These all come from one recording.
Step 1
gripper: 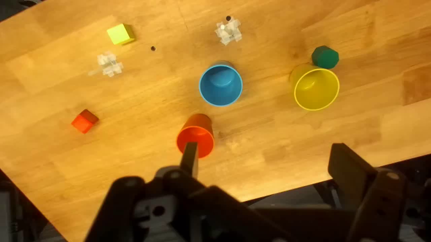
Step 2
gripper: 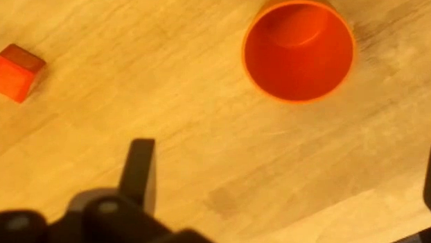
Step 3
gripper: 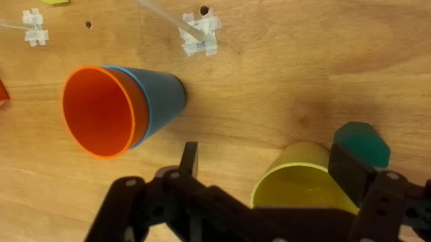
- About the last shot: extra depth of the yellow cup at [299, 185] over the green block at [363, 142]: 6.6 centimeters
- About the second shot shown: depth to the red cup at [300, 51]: 42.9 centimeters
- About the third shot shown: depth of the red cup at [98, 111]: 24.1 centimeters
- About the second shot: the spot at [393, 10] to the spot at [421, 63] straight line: 5.5 centimeters
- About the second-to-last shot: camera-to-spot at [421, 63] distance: 43.5 centimeters
